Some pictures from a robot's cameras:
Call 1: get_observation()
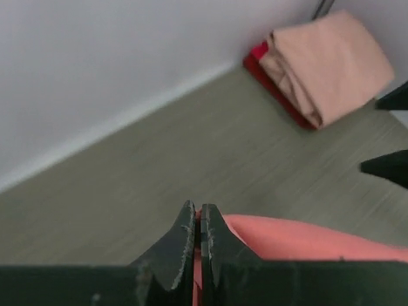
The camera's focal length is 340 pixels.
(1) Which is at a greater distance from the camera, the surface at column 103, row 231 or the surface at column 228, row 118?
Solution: the surface at column 228, row 118
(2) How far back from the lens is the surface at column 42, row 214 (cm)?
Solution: 54.7 centimetres
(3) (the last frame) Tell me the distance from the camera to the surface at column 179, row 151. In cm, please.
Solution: 64.8 centimetres
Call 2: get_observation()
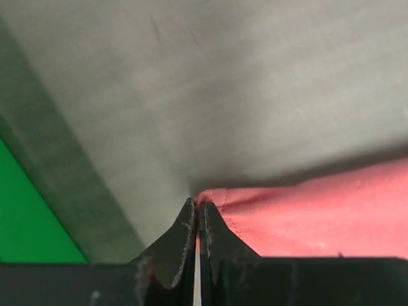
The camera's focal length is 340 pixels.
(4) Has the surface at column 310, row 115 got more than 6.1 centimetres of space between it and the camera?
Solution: yes
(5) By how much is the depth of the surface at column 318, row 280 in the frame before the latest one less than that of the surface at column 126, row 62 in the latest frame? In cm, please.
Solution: 11.1 centimetres
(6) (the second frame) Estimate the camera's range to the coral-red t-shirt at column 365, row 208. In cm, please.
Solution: 14.7 centimetres
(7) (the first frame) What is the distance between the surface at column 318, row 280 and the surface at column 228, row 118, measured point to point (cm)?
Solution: 67.9 centimetres
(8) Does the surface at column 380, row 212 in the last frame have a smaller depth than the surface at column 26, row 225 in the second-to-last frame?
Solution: yes
